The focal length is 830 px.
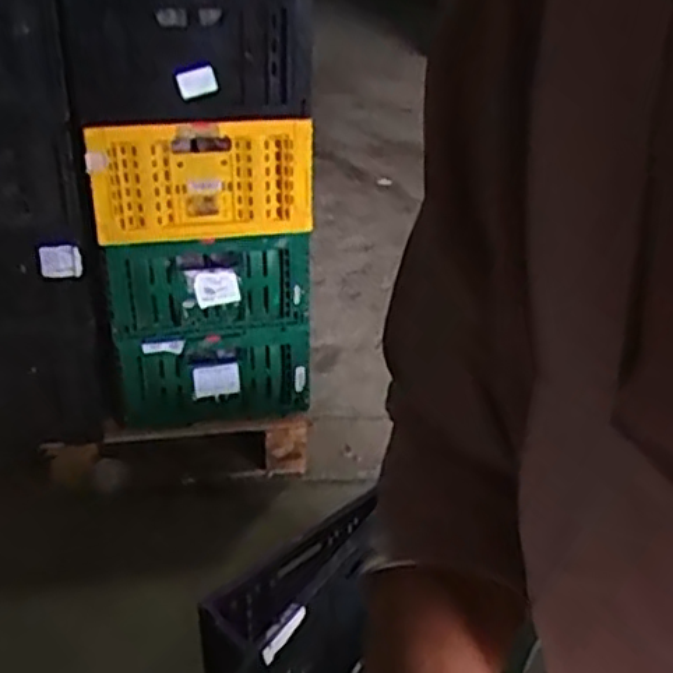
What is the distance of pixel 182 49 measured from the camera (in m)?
1.165

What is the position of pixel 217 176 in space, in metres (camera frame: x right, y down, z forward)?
(-0.188, -0.252, 1.296)

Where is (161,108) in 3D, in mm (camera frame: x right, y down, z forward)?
(-254, -330, 1184)

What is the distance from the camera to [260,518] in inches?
63.02

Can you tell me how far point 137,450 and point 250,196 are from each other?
537 mm

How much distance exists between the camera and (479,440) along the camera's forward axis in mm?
356

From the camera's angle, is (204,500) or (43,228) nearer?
(43,228)

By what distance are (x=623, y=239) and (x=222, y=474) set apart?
141.7cm

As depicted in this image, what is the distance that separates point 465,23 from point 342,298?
1912 mm

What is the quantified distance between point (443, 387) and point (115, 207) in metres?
0.989

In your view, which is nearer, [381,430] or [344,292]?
[381,430]

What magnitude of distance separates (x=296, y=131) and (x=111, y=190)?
0.303 m

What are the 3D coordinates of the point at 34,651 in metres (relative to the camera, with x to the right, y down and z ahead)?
(-0.513, 0.533, 1.413)

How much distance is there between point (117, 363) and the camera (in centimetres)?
144.1

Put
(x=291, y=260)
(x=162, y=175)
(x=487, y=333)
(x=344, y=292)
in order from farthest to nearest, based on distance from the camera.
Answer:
(x=344, y=292), (x=291, y=260), (x=162, y=175), (x=487, y=333)

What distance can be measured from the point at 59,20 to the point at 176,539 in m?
0.930

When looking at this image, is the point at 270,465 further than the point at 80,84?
Yes

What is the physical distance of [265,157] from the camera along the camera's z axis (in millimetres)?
1306

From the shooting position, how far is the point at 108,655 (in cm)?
146.1

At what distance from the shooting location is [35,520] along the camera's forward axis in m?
1.483

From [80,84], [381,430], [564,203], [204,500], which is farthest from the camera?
[381,430]

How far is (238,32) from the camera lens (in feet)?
3.897

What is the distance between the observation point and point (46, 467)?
1486 millimetres
